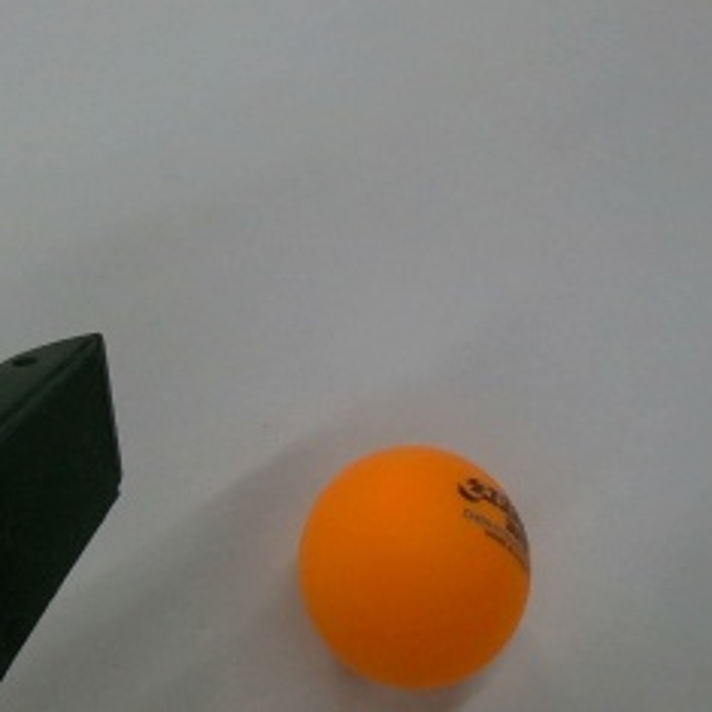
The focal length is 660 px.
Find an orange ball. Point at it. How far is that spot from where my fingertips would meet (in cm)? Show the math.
Where the fingertips would meet: at (428, 360), depth ≈ 11.2 cm
Orange ball: at (416, 571), depth ≈ 10.2 cm
Forward = object depth - fingertip depth = 10.2 - 11.2 = -1.0 cm
Right of the fingertips ≈ -0.3 cm
Down from the fingertips ≈ 3.2 cm
Straight-line distance = sqrt(forward^2 + right^2 + down^2) = sqrt((-1.0)^2 + (-0.3)^2 + 3.2^2) = 3.4 cm
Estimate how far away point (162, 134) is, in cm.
19.1
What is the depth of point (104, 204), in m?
0.174
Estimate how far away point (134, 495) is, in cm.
13.5
